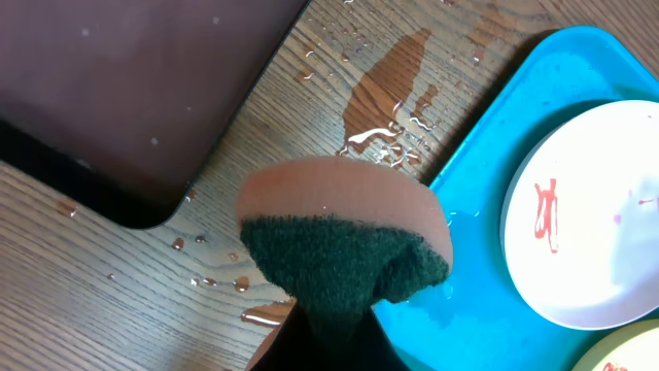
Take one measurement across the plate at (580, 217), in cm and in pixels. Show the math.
Actual size ≈ 18.3 cm
Opposite edges: (580, 115), (580, 328)
Size in the image = 328 - 115 = 213 px
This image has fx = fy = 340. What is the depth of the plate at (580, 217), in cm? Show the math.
Distance = focal length * actual size / size in the image = 340 * 18.3 / 213 = 29.2 cm
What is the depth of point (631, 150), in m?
0.27
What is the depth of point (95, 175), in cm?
22.2
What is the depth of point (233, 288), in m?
0.26
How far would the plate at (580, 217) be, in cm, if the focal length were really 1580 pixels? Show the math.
Distance = focal length * actual size / size in the image = 1580 * 18.3 / 213 = 135.7 cm
